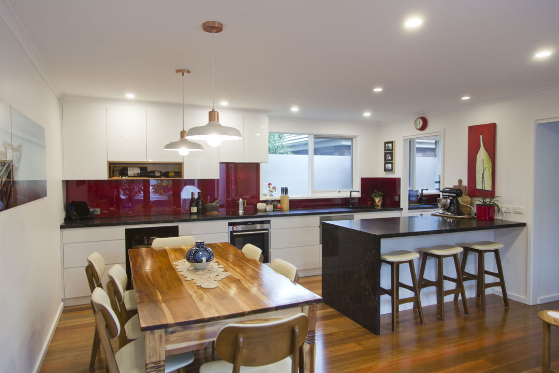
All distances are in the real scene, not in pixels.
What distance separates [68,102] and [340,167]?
4.22 m

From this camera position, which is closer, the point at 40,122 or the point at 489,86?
the point at 40,122

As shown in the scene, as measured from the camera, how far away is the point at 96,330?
2496mm

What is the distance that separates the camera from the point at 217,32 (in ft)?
7.20

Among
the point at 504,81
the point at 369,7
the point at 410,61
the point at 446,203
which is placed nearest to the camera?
the point at 369,7

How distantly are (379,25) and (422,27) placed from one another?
28 cm

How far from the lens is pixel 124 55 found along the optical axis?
263cm

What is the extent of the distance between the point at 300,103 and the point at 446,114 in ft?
7.02

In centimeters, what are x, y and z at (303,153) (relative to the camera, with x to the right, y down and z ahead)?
(40, -57, 586)

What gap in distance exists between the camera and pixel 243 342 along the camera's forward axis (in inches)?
59.3

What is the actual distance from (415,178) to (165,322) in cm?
607

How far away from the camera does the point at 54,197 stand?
140 inches

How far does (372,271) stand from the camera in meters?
3.18

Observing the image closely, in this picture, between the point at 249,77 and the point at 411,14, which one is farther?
the point at 249,77

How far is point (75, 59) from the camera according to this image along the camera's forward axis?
8.96 ft

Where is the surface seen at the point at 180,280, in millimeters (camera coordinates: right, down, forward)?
(-653, 619, 2268)

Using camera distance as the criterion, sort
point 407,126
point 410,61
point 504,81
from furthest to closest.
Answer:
point 407,126
point 504,81
point 410,61

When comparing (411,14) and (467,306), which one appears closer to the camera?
(411,14)

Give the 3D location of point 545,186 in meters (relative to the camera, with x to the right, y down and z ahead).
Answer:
(3.08, 0.00, 3.97)

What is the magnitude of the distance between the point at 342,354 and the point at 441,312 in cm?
129

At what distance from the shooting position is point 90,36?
227 centimetres

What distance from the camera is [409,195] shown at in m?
6.26

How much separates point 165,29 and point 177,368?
2.02 meters
